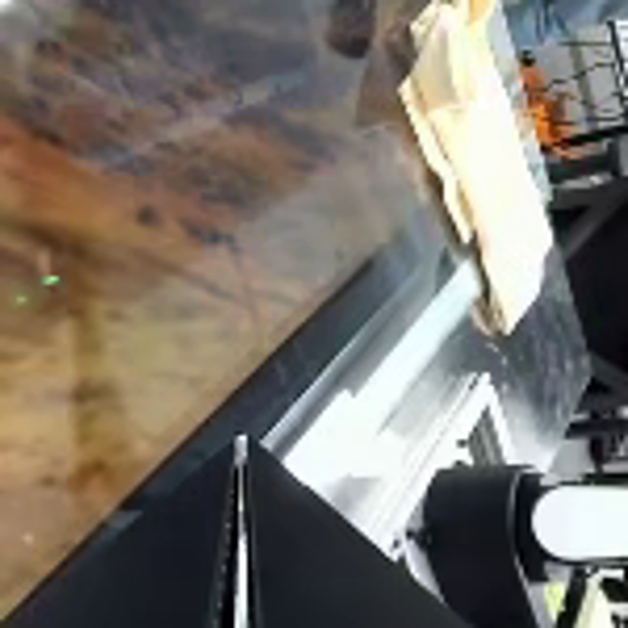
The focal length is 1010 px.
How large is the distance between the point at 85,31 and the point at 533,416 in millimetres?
706

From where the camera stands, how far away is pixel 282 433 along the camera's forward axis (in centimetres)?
70.2

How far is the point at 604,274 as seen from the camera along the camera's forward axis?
178.0 cm

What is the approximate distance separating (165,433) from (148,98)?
0.206 metres

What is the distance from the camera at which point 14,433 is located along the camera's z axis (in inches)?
19.48

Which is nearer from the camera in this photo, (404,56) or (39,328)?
(39,328)

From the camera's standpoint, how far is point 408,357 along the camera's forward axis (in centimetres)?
85.8

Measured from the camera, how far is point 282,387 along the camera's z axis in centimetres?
70.8

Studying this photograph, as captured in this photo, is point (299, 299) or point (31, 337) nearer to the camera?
point (31, 337)

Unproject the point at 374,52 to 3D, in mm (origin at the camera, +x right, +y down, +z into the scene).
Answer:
(53, -228, 886)

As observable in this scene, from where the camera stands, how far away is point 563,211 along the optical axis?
1828 mm

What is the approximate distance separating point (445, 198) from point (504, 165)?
7.6cm

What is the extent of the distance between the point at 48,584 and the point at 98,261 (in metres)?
0.178

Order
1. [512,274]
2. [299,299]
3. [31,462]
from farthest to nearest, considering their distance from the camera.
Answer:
[512,274]
[299,299]
[31,462]

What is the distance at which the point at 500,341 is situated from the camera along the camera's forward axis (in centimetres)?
105.3

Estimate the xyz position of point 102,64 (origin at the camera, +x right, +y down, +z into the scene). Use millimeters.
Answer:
(-123, -146, 582)

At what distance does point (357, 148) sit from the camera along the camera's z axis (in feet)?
2.754

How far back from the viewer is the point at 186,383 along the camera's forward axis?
2.022 feet

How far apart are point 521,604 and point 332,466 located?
18.1 centimetres

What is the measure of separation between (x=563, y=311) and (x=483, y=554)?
530 mm

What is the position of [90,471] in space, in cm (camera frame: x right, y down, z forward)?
(-12.1, 8.5, 53.7)

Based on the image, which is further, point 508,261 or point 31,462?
point 508,261

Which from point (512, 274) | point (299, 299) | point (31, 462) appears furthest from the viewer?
point (512, 274)
